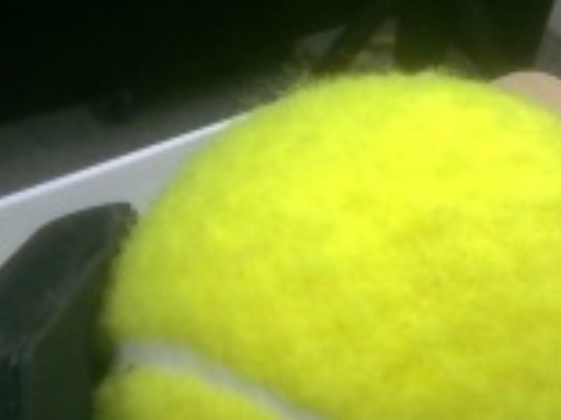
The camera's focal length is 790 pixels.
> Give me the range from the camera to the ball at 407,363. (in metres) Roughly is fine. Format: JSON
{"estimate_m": 0.06}
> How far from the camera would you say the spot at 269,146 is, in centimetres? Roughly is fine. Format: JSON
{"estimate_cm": 7}
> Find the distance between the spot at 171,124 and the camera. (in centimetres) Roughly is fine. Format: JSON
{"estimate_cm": 149}
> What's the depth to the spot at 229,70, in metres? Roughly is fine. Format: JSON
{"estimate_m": 1.50}
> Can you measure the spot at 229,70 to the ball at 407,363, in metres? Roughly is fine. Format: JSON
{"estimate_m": 1.48}
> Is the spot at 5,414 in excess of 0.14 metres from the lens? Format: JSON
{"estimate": false}
